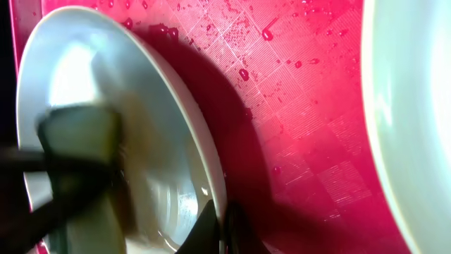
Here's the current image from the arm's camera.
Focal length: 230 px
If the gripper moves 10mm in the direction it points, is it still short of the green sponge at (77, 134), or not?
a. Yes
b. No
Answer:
a
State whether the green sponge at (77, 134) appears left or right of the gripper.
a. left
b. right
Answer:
a
